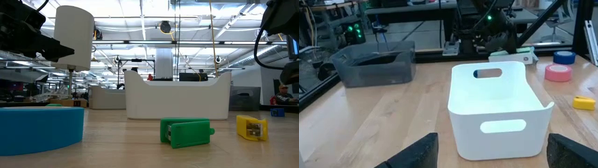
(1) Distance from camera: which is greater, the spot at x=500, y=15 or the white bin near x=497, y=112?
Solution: the spot at x=500, y=15
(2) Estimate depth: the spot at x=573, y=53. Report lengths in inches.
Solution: 24.9 inches
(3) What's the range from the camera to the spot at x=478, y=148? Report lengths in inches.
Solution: 11.8 inches
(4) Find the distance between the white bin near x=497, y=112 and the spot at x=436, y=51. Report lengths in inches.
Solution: 22.4 inches
